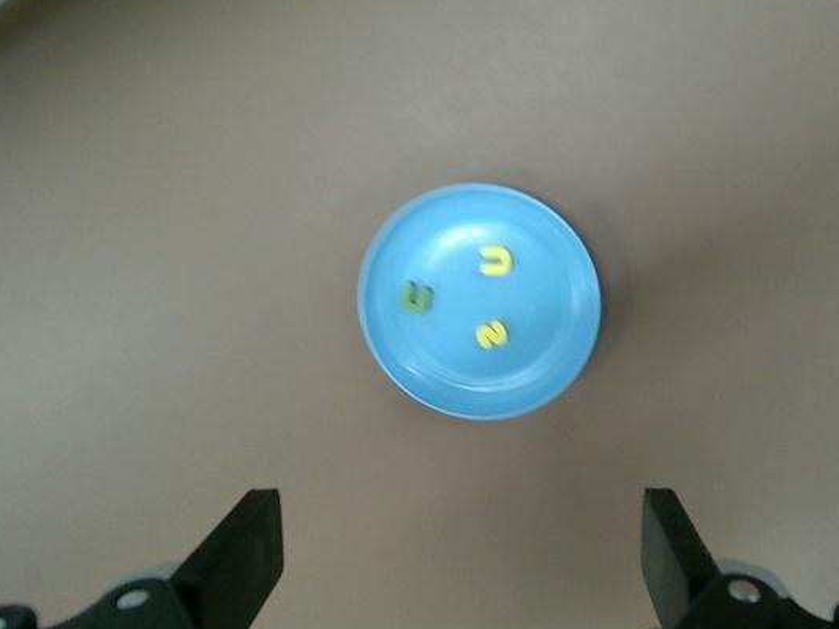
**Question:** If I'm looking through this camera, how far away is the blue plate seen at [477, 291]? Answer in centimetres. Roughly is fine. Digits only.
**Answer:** 51

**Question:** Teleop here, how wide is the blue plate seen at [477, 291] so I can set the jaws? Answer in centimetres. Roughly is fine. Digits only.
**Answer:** 20

